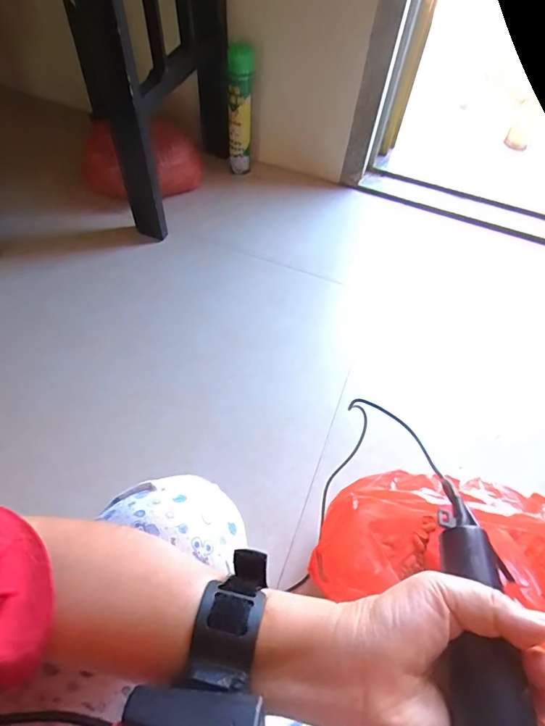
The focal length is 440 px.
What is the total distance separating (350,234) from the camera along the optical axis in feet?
4.392

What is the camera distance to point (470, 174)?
1914 millimetres

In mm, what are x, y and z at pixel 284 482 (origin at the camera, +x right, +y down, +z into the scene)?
(24, 240, 884)

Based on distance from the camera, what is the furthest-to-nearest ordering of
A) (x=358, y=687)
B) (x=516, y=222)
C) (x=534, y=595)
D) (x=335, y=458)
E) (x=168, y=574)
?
(x=516, y=222)
(x=335, y=458)
(x=534, y=595)
(x=168, y=574)
(x=358, y=687)

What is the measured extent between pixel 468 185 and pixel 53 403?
6.103 feet

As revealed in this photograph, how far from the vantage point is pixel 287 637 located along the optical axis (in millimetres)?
240

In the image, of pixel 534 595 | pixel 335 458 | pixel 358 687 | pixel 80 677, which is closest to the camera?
pixel 358 687

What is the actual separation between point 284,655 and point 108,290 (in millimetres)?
998

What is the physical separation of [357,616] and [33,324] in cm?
106.5

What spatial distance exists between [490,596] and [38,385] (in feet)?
3.801

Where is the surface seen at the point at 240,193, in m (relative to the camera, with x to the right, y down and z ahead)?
(-0.099, -0.535, 1.383)

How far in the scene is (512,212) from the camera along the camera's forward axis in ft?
4.705

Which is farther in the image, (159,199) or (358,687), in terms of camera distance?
(159,199)

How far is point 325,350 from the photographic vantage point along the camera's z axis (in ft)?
3.436

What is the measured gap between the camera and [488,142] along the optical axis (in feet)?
6.118

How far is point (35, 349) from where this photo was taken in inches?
43.43

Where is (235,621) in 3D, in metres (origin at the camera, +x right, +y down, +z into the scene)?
(-0.021, 0.142, 0.242)

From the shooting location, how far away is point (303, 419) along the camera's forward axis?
0.944 metres

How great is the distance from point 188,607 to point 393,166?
2.017m

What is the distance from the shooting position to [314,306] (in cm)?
114.4

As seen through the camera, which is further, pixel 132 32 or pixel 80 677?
pixel 132 32

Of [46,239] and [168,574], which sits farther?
[46,239]

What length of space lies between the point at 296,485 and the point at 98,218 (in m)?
0.892
